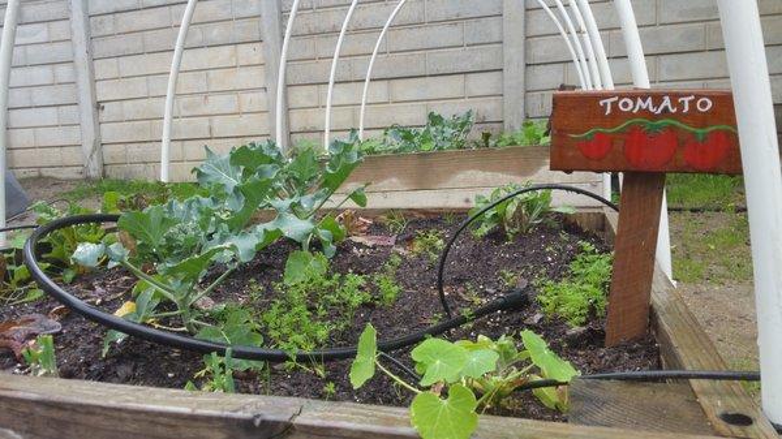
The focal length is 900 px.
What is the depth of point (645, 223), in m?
1.217
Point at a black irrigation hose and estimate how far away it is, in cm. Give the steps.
Position in the image: (219, 347)
Edge pixels: (39, 284), (524, 304)
Apparent size = sqrt((524 - 39)^2 + (304 - 284)^2) = 485 px
True size ≈ 67.1 cm
Depth = focal length * true size / apparent size = 900 * 67.1 / 485 = 124.5 cm
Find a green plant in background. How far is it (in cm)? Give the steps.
Position in the image: (224, 223)
Edge pixels: (81, 265), (360, 158)
Apparent size = sqrt((360 - 81)^2 + (265 - 158)^2) = 299 px
True size ≈ 44.7 cm
Depth = focal length * true size / apparent size = 900 * 44.7 / 299 = 134.5 cm
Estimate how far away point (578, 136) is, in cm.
116.4
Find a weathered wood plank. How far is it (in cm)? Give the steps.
Position in the image: (462, 198)
Edge pixels: (326, 206), (597, 190)
Apparent size = sqrt((597 - 326)^2 + (206 - 190)^2) = 271 px
True size ≈ 75.4 cm
Depth = focal length * true size / apparent size = 900 * 75.4 / 271 = 250.4 cm
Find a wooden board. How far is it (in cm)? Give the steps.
Position in the image: (460, 177)
Edge pixels: (340, 188), (598, 175)
Apparent size = sqrt((598 - 340)^2 + (188 - 175)^2) = 258 px
True size ≈ 71.1 cm
Depth = focal length * true size / apparent size = 900 * 71.1 / 258 = 248.0 cm
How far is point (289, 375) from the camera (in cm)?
122.9
